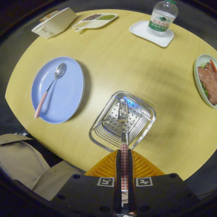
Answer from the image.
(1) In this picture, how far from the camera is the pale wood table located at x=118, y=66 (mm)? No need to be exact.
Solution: approx. 243 mm
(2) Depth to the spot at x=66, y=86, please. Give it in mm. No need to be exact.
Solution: approx. 268 mm
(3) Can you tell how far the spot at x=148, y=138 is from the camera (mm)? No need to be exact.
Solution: approx. 245 mm
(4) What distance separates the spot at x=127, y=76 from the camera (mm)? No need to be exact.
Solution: approx. 242 mm
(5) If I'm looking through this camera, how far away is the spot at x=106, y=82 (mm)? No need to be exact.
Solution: approx. 253 mm
